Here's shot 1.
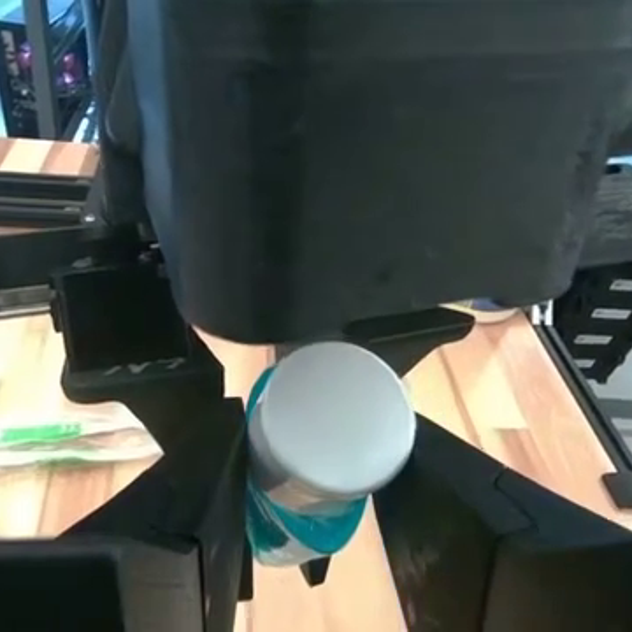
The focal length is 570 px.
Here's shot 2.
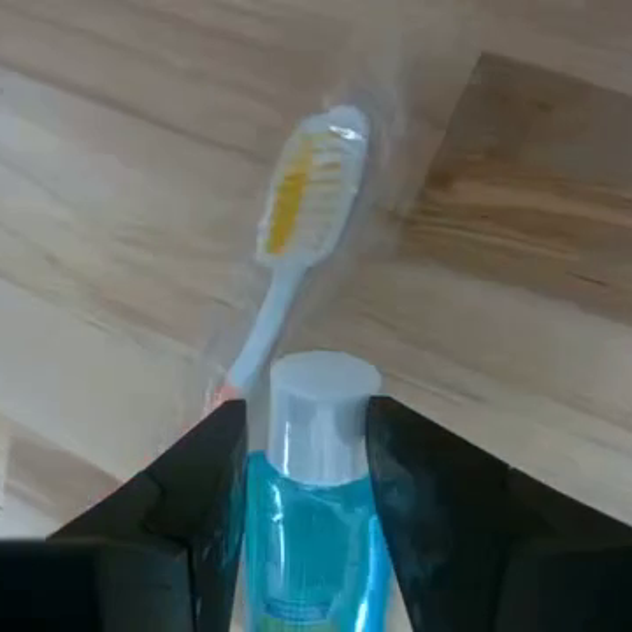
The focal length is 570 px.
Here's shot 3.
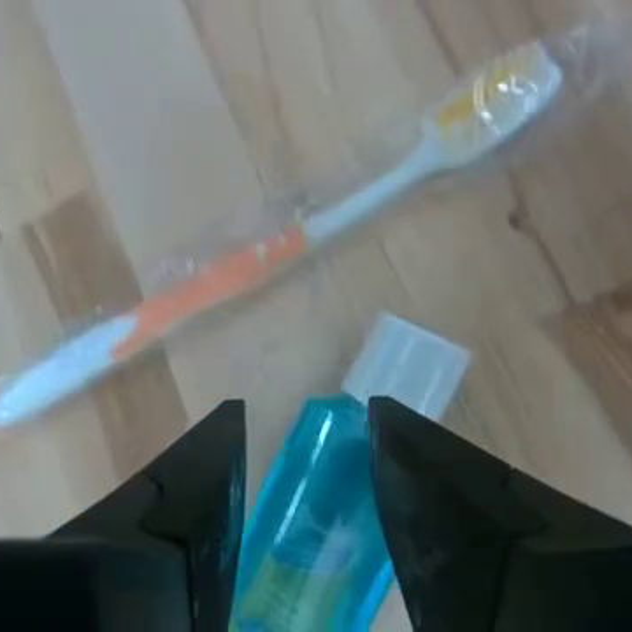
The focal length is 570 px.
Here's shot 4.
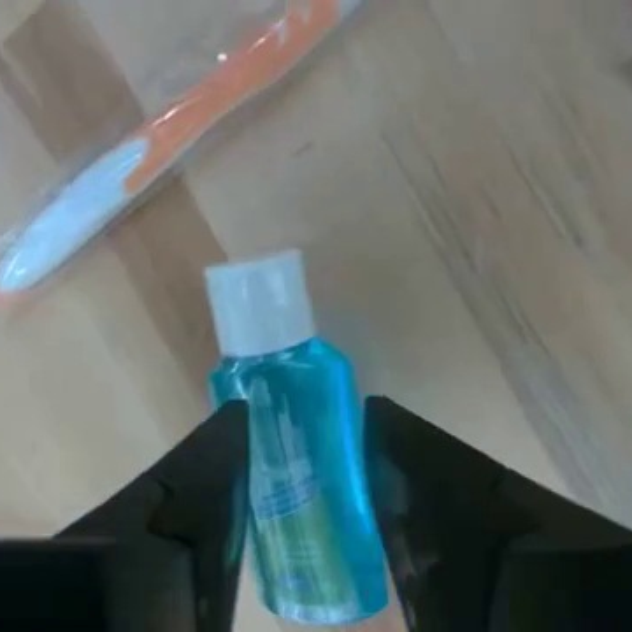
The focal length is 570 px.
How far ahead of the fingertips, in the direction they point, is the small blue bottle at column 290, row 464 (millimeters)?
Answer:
~6 millimetres
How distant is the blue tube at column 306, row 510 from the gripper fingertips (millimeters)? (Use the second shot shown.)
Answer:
~20 millimetres
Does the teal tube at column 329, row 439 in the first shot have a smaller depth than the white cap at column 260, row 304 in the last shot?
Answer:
yes
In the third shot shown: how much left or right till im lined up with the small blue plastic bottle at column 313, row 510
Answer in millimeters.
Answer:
right 2 millimetres
